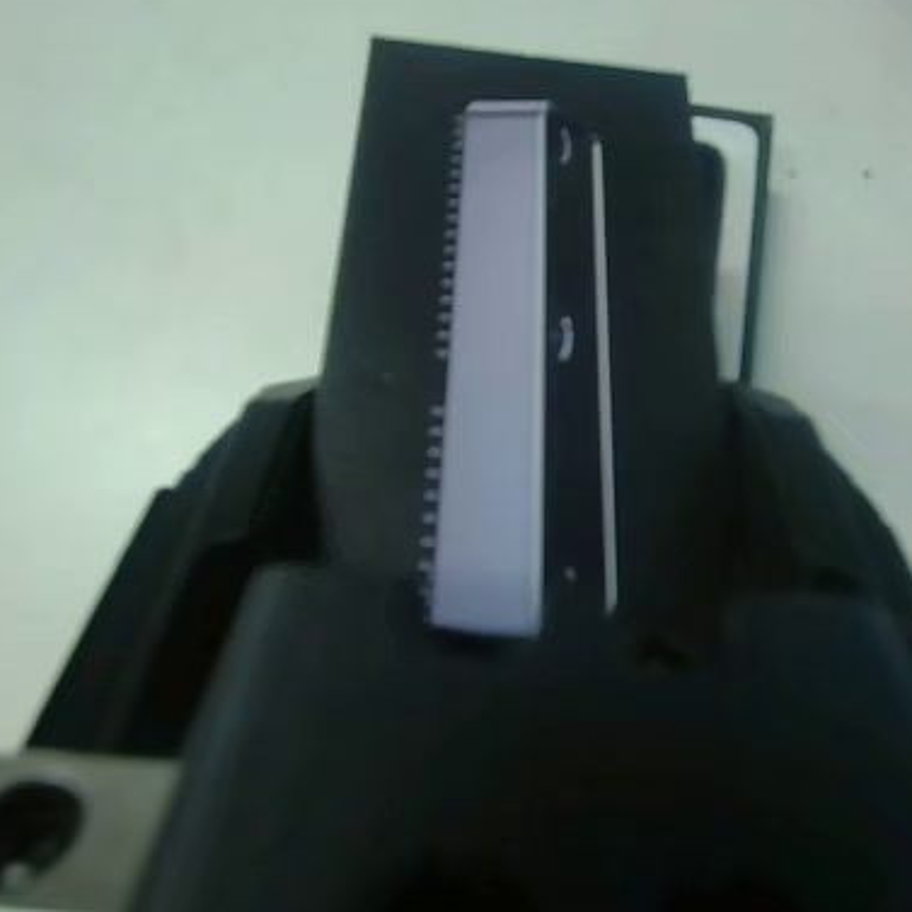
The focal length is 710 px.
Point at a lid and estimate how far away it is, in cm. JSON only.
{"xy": [523, 330], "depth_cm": 9.8}
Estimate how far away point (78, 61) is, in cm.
20.7
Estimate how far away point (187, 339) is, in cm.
17.9
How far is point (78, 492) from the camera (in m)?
0.165
